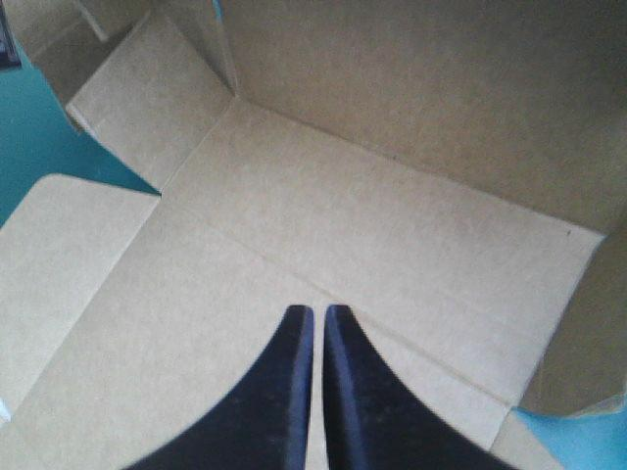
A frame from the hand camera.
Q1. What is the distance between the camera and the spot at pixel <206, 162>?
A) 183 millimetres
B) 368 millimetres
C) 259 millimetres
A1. B

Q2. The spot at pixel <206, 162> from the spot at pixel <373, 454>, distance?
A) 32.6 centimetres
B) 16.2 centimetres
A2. A

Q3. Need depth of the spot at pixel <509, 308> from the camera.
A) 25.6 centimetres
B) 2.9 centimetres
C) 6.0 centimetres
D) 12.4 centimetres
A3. A

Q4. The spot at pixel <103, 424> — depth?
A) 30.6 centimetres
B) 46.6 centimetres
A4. A

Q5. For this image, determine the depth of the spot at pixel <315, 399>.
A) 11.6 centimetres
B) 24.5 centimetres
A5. A

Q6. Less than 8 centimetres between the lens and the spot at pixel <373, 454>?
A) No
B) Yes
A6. B

